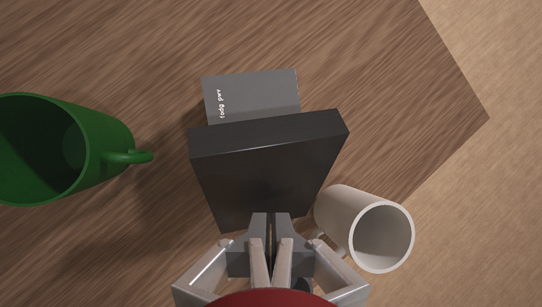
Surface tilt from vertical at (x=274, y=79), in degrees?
90 degrees
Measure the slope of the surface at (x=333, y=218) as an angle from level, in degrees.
89 degrees
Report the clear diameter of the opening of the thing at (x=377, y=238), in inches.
2.8 inches
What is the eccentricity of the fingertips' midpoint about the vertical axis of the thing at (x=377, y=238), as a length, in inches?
5.7 inches
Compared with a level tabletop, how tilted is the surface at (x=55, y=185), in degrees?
88 degrees
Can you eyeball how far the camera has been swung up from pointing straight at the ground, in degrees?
11 degrees
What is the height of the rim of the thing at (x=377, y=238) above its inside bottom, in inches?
3.8 inches
